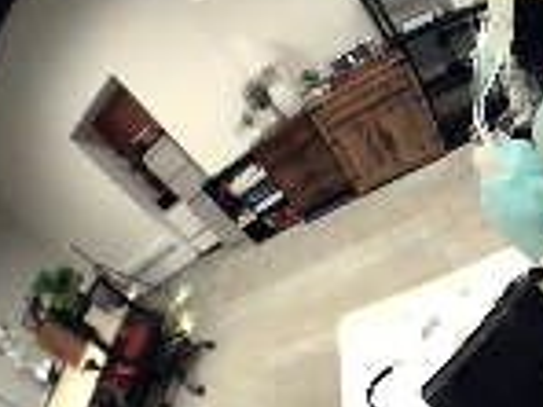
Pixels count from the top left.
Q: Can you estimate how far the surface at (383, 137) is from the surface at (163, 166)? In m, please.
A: 2.15 m
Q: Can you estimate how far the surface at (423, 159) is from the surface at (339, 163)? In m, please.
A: 0.71 m
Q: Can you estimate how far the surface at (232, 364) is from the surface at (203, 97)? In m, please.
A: 2.25 m
